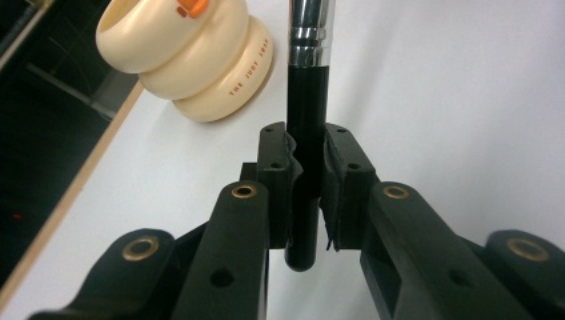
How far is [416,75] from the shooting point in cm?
16.2

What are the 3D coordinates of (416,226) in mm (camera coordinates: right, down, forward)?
(29, 14, 63)

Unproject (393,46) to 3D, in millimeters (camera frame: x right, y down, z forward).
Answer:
(69, -71, 180)

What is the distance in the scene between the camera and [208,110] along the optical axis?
0.734ft

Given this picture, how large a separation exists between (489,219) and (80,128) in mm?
1651

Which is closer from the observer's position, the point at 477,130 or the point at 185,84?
the point at 477,130

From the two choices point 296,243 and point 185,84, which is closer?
point 296,243

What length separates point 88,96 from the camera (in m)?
1.405

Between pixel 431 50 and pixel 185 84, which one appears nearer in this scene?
pixel 431 50

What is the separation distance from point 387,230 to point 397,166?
86 mm

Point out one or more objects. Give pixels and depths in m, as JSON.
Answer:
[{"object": "bright chrome ferrule", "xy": [309, 51], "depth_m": 0.091}]

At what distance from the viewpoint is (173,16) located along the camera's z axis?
167 mm

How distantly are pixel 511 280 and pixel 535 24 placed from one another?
0.145 m

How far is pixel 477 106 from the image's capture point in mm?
136

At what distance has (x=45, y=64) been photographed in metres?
1.266

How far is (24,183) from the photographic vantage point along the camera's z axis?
46.22 inches

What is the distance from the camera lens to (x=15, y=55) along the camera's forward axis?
0.839m

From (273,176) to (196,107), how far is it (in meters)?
0.163
